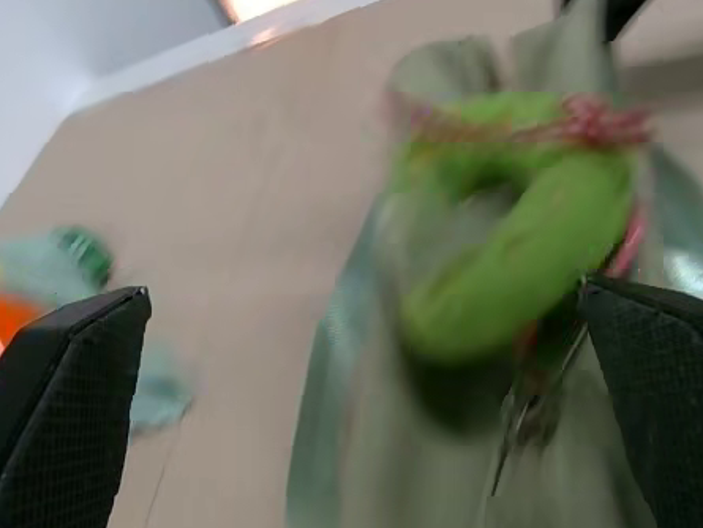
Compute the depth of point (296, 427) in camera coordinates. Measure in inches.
11.7
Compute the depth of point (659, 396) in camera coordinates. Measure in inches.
3.3
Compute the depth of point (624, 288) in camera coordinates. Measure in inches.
3.8
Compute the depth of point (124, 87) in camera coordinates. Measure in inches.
30.6
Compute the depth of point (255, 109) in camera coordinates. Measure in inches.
22.3
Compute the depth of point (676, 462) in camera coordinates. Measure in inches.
3.1
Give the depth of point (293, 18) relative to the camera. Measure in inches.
27.3
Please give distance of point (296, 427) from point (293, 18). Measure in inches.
20.9
